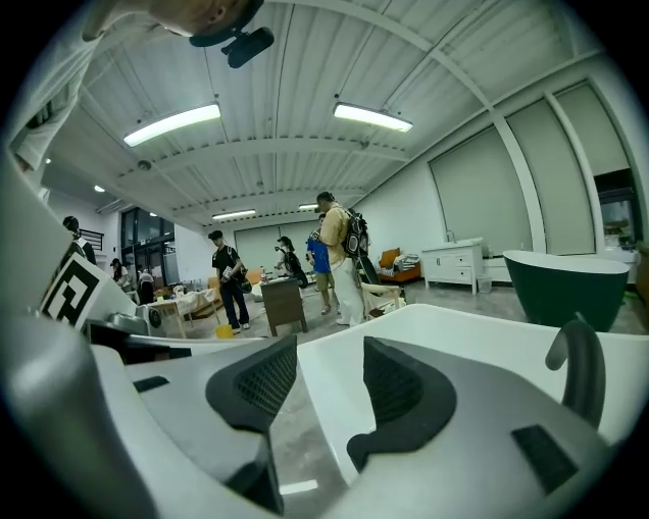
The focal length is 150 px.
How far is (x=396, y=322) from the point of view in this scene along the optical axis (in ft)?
2.49

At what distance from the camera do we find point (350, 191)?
447.3 cm

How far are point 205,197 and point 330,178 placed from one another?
124.66 inches

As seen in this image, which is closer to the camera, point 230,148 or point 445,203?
point 230,148

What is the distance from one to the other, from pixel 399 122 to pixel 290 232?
13.823 ft

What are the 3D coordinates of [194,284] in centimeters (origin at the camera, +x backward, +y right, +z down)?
(-419.4, -428.0, 83.6)

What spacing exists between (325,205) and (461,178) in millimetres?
2654

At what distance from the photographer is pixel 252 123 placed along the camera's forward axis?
1.60 meters

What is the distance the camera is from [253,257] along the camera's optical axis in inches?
192.49

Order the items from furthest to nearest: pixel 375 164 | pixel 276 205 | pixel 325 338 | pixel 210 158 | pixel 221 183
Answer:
pixel 276 205 → pixel 375 164 → pixel 221 183 → pixel 210 158 → pixel 325 338

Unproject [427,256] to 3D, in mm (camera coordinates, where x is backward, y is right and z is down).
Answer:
(-2566, 1911, -58)

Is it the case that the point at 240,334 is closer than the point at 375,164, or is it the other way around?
the point at 240,334

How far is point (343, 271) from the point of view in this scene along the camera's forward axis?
152.1cm

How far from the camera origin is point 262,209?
4.51 meters

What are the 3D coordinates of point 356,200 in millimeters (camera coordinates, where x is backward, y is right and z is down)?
(-5111, 1113, -2061)

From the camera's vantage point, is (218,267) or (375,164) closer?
(218,267)

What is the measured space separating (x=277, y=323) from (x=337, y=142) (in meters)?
2.97

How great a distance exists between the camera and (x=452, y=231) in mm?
2368

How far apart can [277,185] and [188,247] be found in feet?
11.92

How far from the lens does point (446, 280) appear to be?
2224 millimetres

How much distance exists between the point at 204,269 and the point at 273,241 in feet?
8.57

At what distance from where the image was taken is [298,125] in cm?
184.3

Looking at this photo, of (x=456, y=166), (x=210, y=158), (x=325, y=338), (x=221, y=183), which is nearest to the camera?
(x=325, y=338)
